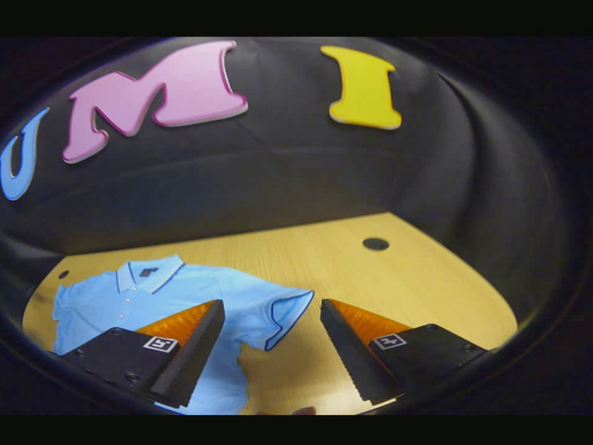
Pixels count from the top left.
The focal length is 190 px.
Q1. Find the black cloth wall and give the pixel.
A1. (305, 179)

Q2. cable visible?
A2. No.

